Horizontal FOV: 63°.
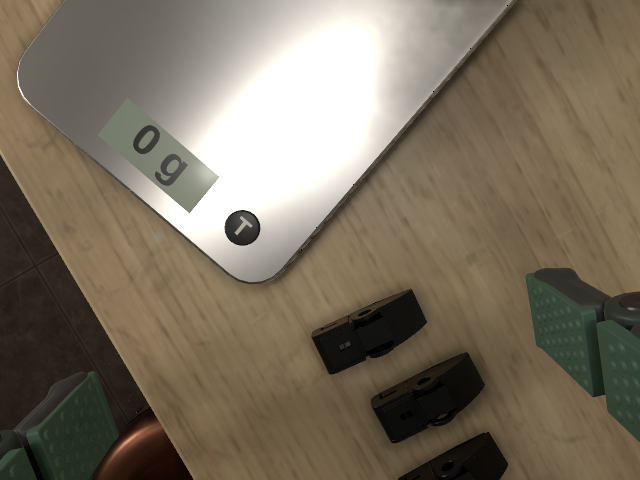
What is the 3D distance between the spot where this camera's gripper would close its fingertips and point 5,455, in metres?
0.09

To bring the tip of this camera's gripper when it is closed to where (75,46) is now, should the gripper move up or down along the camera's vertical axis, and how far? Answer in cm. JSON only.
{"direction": "up", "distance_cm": 13.3}

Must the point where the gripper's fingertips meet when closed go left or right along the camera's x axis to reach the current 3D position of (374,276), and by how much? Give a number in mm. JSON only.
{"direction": "right", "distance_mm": 31}

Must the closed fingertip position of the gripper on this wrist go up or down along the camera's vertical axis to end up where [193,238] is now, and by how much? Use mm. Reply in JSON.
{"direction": "up", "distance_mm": 38}

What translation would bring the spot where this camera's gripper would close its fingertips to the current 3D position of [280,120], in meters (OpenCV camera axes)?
(-0.018, -0.096, 0.090)

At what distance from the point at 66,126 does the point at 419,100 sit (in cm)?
17.6

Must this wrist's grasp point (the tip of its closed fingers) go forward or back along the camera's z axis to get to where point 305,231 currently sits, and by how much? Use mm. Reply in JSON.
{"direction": "forward", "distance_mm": 94}

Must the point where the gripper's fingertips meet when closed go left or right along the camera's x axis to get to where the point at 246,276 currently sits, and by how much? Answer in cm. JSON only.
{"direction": "left", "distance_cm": 3.6}

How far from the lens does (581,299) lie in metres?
0.13

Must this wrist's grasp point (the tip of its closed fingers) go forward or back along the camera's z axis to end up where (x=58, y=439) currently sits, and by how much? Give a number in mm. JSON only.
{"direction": "back", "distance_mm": 24}

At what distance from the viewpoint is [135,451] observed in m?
1.01

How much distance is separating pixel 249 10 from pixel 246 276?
5.14 inches

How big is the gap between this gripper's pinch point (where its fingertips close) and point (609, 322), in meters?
0.09

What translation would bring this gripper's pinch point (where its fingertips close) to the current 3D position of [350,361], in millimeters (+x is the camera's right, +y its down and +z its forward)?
(17, 24, 98)

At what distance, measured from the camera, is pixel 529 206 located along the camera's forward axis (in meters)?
0.27

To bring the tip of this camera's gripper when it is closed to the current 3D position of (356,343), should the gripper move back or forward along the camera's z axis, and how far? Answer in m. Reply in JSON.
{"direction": "forward", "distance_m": 0.097}

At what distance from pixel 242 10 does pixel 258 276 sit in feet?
0.43

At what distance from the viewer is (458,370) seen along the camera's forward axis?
267 mm

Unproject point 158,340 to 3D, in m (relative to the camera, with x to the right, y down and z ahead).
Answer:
(-0.089, 0.055, 0.286)

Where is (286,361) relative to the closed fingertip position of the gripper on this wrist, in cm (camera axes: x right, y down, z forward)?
(-1.7, 2.9, 11.8)
